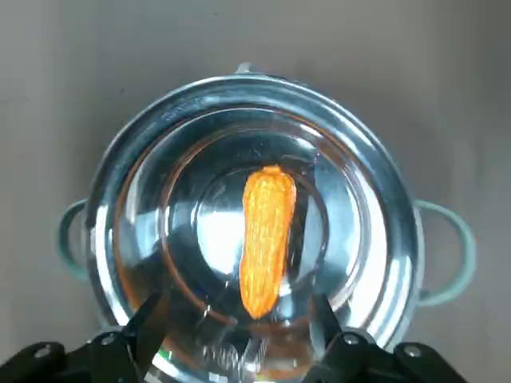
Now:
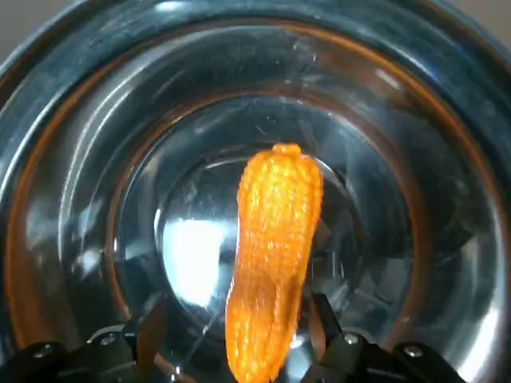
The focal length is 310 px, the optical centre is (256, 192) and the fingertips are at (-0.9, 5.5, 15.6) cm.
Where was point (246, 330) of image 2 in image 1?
[251, 281]
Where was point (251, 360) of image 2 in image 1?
[255, 297]
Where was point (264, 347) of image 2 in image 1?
[262, 289]
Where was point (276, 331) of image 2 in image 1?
[269, 280]
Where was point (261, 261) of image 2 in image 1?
[258, 240]
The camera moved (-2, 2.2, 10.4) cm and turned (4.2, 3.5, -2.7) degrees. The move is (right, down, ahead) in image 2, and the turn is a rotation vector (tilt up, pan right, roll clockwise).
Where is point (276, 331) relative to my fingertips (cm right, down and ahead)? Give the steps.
Match in image 1: (269, 280)
Lens distortion: small
Without the rotation = (269, 280) rotated by (-4.2, -3.5, 2.7) degrees = (245, 305)
Disparity in x = 245 - 276 = -31 px
Pixels from centre = 245 - 256 = -11 px
Depth = (focal length * move right - pixels from centre * move ahead) / disparity = (310 * (-2) - (-11) * 10.4) / (-31) = (-620 - (-114.4)) / (-31) = -505.6 / (-31) = 16.3 cm
Right of the camera = (x - centre x) * depth / focal length = (276 - 256) * 16.3 / 310 = 1.1 cm
Down from the camera = (y - centre y) * depth / focal length = (331 - 192) * 16.3 / 310 = 7.3 cm
From the fingertips = (right, down, depth) - fingertips = (1.1, 7.3, 16.3) - (-0.9, 5.5, 15.6) = (2.0, 1.8, 0.7) cm
Is that point where the fingertips would close? no
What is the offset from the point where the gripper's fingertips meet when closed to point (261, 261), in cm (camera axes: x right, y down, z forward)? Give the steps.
Match in image 1: (258, 240)
Lens distortion: small
Without the rotation = (258, 240) rotated by (-4.2, -3.5, 2.7) degrees = (236, 263)
Disparity in x = 236 - 261 = -25 px
Pixels from centre = 236 - 256 = -20 px
Depth = (focal length * move right - pixels from centre * move ahead) / disparity = (310 * (-2) - (-20) * 10.4) / (-25) = (-620 - (-208)) / (-25) = -412 / (-25) = 16.5 cm
Right of the camera = (x - centre x) * depth / focal length = (261 - 256) * 16.5 / 310 = 0.3 cm
Down from the camera = (y - centre y) * depth / focal length = (261 - 192) * 16.5 / 310 = 3.7 cm
From the fingertips = (right, down, depth) - fingertips = (0.3, 3.7, 16.5) - (-0.9, 5.5, 15.6) = (1.2, -1.8, 0.9) cm
Is that point where the fingertips would close? maybe
